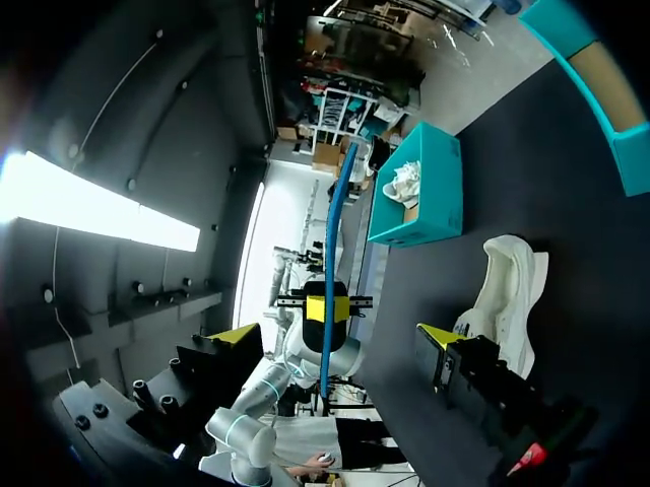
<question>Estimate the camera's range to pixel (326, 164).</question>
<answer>2.69 m</answer>
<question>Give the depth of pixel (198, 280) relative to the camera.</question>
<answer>3.88 m</answer>
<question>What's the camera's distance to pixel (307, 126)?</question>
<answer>3.64 m</answer>
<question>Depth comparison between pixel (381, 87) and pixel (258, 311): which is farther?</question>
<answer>pixel (258, 311)</answer>
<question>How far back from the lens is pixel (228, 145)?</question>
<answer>3.79 m</answer>
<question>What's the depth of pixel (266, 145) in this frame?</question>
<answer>4.69 m</answer>
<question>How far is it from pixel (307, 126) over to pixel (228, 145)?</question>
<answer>1.81 m</answer>
